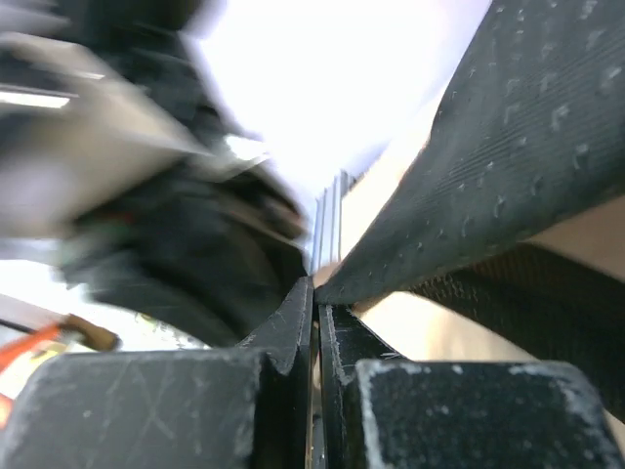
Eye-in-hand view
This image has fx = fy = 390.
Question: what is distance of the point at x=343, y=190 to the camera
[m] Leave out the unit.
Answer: 0.623

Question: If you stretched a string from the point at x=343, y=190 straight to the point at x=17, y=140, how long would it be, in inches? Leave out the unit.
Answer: 22.0

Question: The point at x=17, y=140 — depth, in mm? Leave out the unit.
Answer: 77

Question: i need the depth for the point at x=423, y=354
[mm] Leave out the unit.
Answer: 302

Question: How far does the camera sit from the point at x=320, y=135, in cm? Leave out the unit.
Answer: 60.1

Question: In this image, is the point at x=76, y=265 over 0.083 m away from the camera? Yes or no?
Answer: yes

